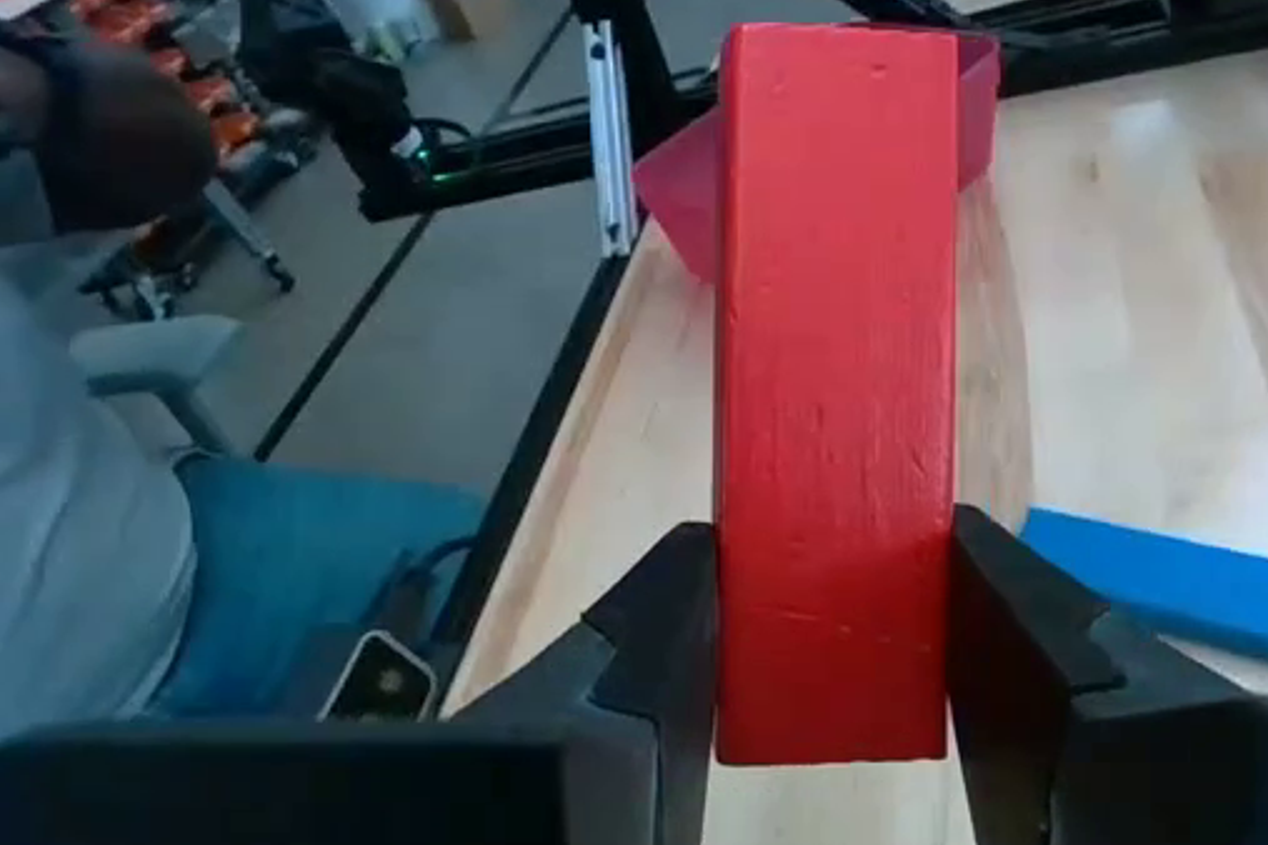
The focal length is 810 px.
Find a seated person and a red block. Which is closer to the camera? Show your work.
Seated person: at (61, 463), depth ≈ 60.6 cm
Red block: at (834, 338), depth ≈ 9.4 cm
Compare the depths: 9.4 < 60.6
Closer: red block
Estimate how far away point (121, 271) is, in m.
2.677
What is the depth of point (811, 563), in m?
0.094
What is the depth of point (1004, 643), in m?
0.075
